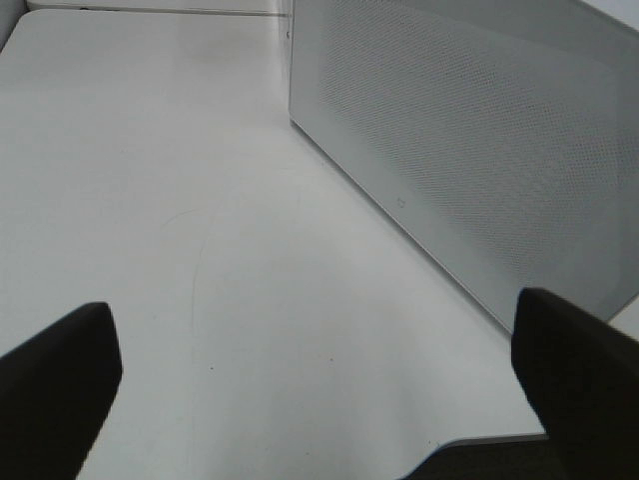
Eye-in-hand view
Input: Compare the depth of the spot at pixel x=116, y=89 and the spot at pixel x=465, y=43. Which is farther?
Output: the spot at pixel x=116, y=89
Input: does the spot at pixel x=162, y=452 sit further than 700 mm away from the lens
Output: no
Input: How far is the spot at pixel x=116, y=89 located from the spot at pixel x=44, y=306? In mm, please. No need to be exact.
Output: approx. 281 mm
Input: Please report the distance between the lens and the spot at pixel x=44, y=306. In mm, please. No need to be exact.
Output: approx. 384 mm
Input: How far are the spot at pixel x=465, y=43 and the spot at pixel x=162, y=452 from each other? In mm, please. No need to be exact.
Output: approx. 325 mm
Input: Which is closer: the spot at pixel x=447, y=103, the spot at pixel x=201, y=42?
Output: the spot at pixel x=447, y=103
